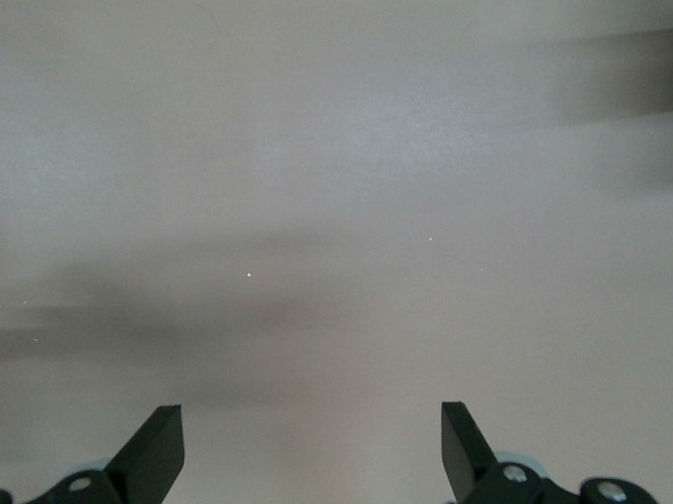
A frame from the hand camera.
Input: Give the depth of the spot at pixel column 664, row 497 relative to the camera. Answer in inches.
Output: 25.4 inches
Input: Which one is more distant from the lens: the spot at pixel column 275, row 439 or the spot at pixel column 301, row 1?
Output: the spot at pixel column 275, row 439
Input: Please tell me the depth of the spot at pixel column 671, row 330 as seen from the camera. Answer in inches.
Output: 23.6 inches
